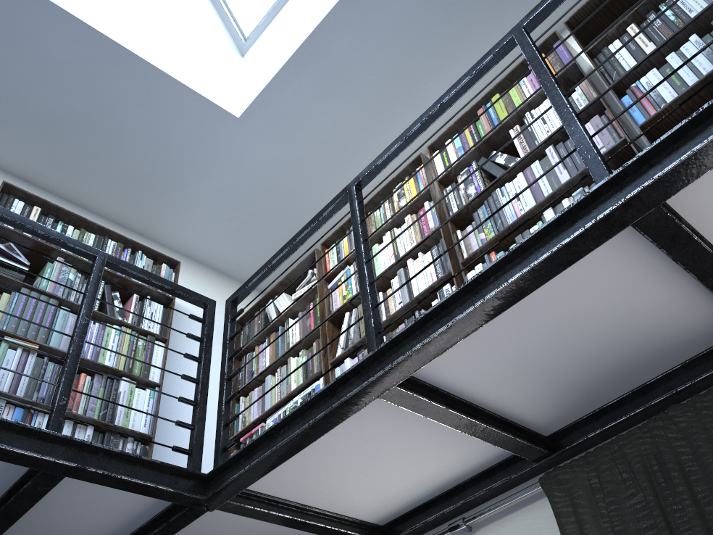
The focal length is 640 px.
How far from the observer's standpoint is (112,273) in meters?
3.47

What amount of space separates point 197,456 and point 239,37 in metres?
2.70

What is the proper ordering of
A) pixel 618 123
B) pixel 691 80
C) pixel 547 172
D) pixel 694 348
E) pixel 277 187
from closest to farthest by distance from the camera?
pixel 547 172, pixel 694 348, pixel 691 80, pixel 618 123, pixel 277 187

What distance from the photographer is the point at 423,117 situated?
90.0 inches

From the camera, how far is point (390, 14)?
3.24 meters

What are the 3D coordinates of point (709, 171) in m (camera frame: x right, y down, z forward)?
(0.77, -0.21, 1.39)

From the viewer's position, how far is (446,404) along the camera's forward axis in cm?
210

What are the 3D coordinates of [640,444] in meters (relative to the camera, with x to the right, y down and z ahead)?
(0.91, 0.57, 2.08)

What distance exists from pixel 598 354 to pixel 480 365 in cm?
38

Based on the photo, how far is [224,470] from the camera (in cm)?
234

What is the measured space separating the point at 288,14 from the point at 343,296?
66.5 inches

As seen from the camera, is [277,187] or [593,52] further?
[277,187]

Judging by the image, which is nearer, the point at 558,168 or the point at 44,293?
the point at 558,168

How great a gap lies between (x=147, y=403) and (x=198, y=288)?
1217 mm

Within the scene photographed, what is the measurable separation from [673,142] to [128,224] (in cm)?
345

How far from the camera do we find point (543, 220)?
2573 millimetres

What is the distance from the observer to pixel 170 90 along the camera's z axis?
3446 millimetres

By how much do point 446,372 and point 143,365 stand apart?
6.11 ft

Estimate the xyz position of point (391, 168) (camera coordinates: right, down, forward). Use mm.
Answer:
(219, -615, 3967)

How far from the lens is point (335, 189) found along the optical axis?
4050 millimetres

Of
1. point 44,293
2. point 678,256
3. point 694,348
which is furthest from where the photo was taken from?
point 44,293

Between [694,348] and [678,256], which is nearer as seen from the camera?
[678,256]

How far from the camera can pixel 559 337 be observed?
1.93 metres
